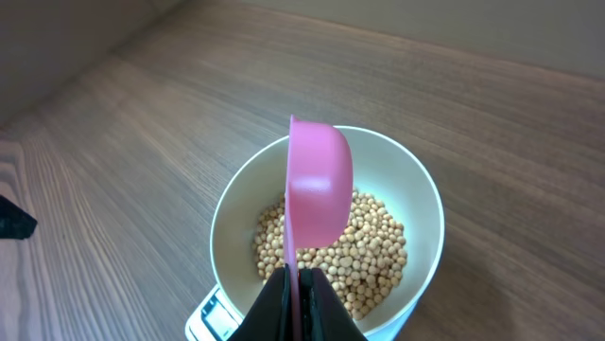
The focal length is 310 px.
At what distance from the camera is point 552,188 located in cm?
28.5

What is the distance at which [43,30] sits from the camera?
0.655 m

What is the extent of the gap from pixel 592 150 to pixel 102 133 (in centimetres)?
69.3

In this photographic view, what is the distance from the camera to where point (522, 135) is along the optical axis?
325 millimetres

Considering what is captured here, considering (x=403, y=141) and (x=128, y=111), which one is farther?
(x=128, y=111)

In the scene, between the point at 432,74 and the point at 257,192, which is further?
the point at 432,74

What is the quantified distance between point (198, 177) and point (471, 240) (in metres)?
0.331

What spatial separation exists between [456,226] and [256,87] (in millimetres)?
359

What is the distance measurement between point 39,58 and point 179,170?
0.524m

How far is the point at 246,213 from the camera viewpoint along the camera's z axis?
272mm

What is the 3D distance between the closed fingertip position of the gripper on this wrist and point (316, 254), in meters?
0.156

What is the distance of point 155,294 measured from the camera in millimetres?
334

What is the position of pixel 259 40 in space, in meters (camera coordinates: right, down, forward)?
(-0.077, -0.250, 0.592)

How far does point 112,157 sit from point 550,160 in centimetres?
59.3

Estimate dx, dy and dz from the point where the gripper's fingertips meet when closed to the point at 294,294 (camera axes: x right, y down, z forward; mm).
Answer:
(-1, -2, -14)

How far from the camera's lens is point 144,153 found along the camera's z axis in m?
0.483

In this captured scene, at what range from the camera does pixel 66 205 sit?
0.463 m

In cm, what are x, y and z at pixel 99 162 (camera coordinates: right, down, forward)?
(-32.9, -1.2, 50.2)

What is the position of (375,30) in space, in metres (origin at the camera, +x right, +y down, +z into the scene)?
(0.126, -0.229, 0.503)

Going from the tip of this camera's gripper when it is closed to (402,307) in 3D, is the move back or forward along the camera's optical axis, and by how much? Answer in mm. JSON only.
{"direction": "forward", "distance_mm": 85}

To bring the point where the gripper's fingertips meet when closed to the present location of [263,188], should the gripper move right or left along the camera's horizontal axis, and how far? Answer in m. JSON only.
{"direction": "left", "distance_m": 0.033}

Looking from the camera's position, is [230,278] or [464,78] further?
[464,78]

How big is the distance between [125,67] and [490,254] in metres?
0.762

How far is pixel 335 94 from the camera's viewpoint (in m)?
0.442

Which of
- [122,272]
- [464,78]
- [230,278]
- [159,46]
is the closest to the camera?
[230,278]

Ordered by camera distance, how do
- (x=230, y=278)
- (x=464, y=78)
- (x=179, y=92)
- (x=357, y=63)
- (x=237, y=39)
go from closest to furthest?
(x=230, y=278)
(x=464, y=78)
(x=357, y=63)
(x=179, y=92)
(x=237, y=39)

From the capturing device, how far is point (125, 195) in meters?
0.439
